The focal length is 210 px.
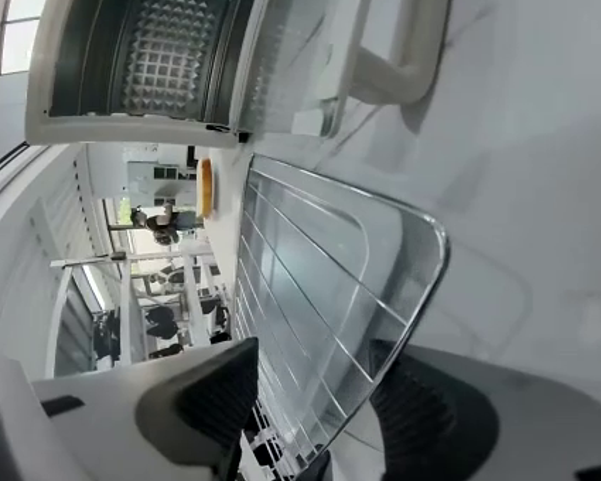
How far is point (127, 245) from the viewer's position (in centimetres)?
428.4

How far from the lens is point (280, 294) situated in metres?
0.227

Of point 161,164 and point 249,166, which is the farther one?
point 161,164

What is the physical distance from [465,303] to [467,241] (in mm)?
29

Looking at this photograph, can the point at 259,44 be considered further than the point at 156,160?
No

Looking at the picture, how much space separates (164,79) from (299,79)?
14.62 inches

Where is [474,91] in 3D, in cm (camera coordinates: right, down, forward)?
(7.7, -6.7, 6.7)

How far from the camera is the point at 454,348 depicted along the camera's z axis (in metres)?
0.083

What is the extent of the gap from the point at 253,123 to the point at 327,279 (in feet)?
0.738

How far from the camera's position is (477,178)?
73mm

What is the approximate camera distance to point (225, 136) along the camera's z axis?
24.9 cm

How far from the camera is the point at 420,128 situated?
0.303 ft

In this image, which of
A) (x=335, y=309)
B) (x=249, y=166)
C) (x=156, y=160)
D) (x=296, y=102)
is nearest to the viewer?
(x=335, y=309)

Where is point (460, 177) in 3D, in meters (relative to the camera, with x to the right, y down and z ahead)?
(0.071, -0.028, 0.080)

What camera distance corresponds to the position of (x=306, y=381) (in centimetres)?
19.5

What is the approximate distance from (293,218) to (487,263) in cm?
15.5

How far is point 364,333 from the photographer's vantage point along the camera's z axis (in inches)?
5.16

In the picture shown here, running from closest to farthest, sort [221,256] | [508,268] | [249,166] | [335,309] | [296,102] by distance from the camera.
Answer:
[508,268]
[335,309]
[296,102]
[249,166]
[221,256]

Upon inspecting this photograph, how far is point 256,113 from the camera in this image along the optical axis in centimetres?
25.4

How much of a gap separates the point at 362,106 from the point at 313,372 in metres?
0.223

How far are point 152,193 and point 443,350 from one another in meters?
4.757

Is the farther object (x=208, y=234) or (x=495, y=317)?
(x=208, y=234)

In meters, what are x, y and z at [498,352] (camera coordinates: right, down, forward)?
(0.086, 0.049, 0.065)
